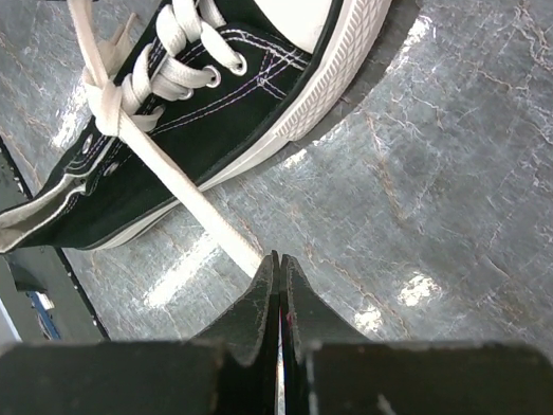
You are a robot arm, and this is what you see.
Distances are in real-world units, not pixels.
| direct distance pixel (523, 5)–pixel (337, 68) | 2.6 inches |
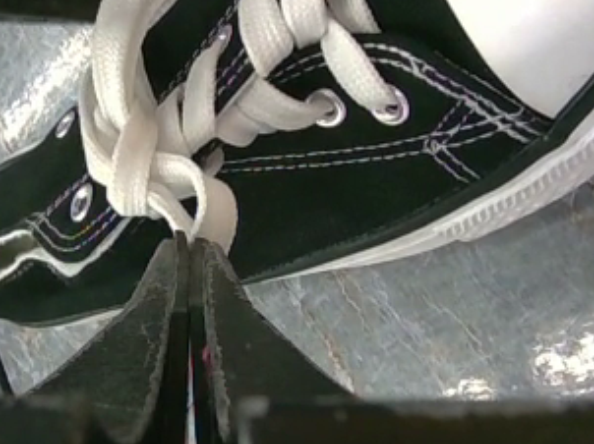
| direct distance pixel (156, 128)–pixel (427, 52) | 2.3 inches |
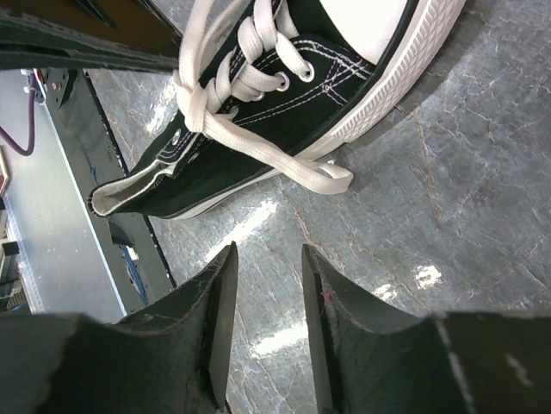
| direct distance pixel (213, 224)–pixel (135, 183) | 2.7 inches |
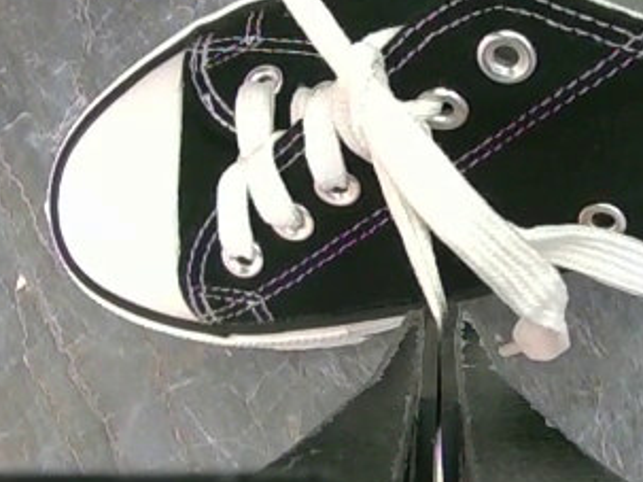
| direct distance pixel (296, 230)–pixel (546, 122) | 2.4 inches |
